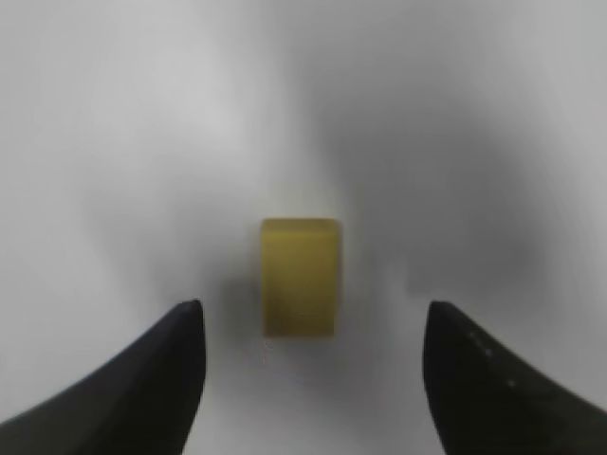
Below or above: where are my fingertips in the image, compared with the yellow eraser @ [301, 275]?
below
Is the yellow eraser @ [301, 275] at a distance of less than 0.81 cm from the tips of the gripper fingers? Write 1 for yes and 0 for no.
0
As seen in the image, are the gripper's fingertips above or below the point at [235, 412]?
above
